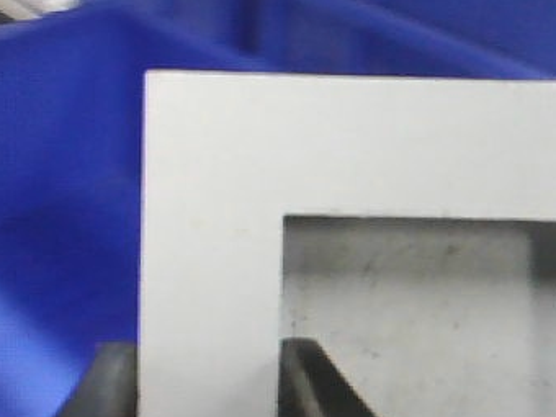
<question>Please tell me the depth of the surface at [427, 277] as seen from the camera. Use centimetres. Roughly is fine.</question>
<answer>I'd estimate 12 centimetres.</answer>
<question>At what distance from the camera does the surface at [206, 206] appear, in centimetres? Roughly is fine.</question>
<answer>Roughly 11 centimetres from the viewpoint.</answer>
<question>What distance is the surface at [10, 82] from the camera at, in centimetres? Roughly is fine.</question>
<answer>Somewhere near 62 centimetres.</answer>
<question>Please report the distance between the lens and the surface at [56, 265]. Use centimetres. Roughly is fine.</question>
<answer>67 centimetres, roughly.</answer>
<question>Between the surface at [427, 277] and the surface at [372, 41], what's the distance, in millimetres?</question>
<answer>That's roughly 589 millimetres.</answer>
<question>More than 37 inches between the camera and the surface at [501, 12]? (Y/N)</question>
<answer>N</answer>
